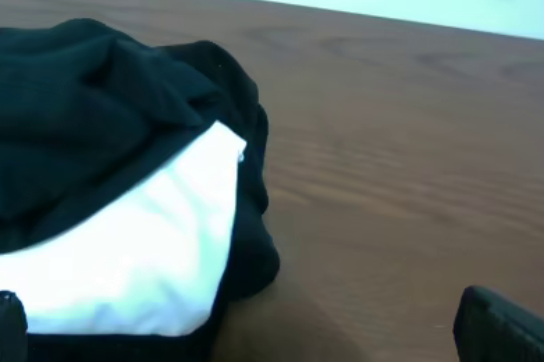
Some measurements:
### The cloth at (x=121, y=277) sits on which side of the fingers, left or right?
Left.

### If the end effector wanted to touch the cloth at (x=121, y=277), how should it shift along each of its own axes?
4.1 cm left, then 4.6 cm down, then 6.2 cm forward.

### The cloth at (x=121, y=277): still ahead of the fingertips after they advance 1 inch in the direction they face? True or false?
True.

